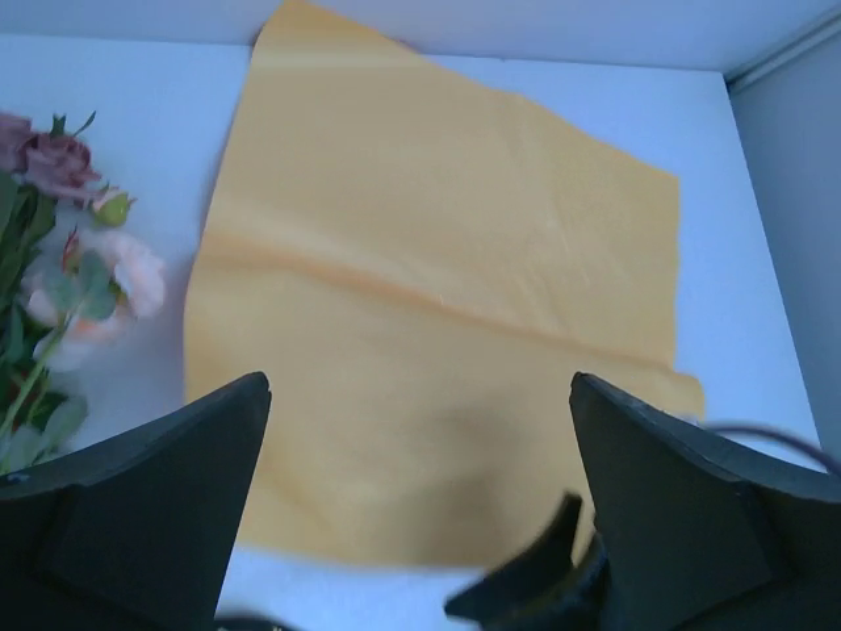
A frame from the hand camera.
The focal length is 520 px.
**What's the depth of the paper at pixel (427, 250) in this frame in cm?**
52.5 cm

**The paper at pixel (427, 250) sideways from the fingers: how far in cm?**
right by 0.5 cm

